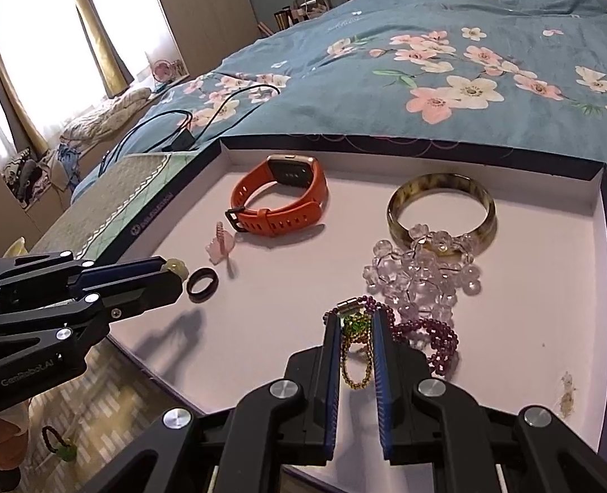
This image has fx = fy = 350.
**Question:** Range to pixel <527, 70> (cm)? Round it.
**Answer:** 48

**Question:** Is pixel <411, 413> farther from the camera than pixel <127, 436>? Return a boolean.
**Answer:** false

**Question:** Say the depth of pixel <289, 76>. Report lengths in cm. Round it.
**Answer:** 83

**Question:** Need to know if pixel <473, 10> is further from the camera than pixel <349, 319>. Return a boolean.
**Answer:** true

